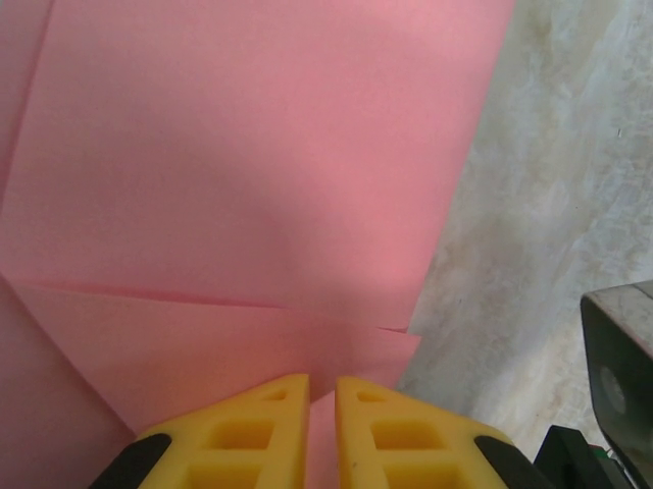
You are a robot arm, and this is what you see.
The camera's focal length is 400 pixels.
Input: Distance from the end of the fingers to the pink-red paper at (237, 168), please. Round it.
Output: 6cm, roughly.
